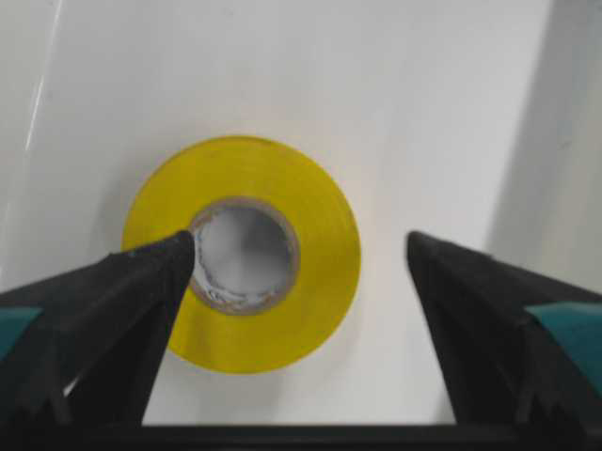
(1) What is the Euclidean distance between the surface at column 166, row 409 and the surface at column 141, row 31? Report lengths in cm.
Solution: Around 13.4 cm, point to point.
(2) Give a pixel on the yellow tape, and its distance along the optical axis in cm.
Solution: column 246, row 252, 19.0 cm
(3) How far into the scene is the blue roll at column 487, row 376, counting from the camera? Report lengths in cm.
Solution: I don't see the blue roll anywhere in the frame.
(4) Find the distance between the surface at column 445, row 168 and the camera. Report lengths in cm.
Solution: Its depth is about 20.5 cm.
